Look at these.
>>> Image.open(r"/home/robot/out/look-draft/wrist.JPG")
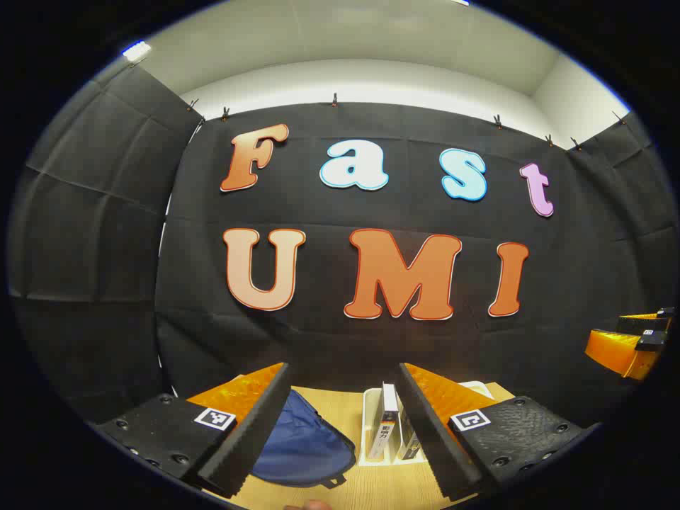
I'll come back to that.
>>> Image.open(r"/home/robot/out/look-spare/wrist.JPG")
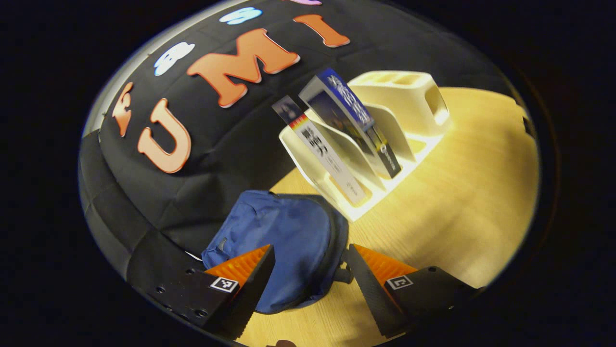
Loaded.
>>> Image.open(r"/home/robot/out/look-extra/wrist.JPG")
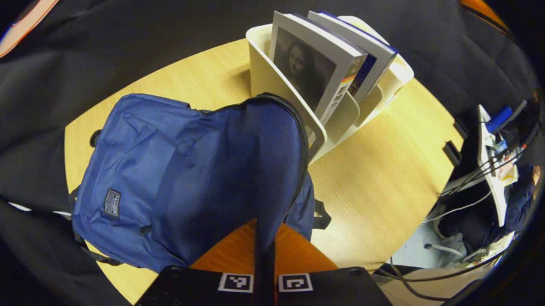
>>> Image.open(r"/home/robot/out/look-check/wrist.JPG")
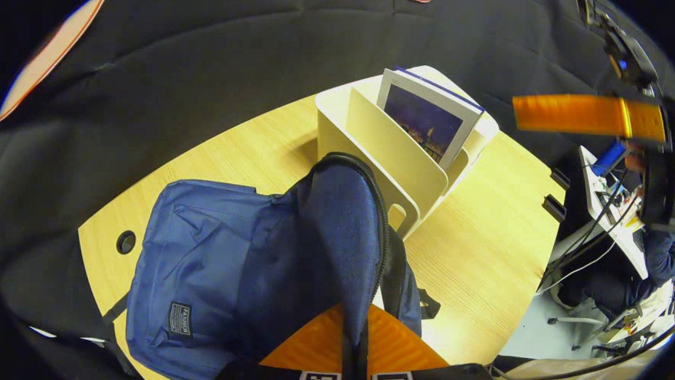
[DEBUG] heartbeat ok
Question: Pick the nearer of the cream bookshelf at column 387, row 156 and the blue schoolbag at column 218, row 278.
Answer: blue schoolbag

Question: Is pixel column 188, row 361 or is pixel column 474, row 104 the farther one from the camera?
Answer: pixel column 474, row 104

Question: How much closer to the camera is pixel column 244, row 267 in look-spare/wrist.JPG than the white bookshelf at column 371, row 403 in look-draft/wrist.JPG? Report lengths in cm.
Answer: 41.0

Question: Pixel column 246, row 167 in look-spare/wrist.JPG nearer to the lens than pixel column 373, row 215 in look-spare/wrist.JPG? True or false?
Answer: false

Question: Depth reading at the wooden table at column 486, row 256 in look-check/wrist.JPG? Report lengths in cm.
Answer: 40.3

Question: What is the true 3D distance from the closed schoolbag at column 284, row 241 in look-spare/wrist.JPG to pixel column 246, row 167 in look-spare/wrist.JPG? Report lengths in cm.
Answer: 47.4

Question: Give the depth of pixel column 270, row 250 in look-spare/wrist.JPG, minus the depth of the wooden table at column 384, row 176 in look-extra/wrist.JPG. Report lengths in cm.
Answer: -24.8

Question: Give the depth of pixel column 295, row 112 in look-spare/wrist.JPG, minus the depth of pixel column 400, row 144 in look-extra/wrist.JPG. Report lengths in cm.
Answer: -20.1

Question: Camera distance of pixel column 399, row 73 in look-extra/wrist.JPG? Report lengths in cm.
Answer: 34.9

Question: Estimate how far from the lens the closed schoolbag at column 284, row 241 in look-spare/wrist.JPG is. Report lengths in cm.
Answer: 25.8

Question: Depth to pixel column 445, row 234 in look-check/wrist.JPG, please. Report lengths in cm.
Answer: 43.0

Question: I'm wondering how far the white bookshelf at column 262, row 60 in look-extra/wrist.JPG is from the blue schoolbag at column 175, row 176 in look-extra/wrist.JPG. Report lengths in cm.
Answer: 25.1

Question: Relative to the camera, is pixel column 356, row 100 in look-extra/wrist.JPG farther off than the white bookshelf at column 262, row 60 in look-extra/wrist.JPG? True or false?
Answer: true

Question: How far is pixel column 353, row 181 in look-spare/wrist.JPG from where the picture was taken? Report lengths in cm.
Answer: 27.7

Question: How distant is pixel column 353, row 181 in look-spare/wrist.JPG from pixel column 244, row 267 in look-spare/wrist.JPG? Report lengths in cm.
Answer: 23.9

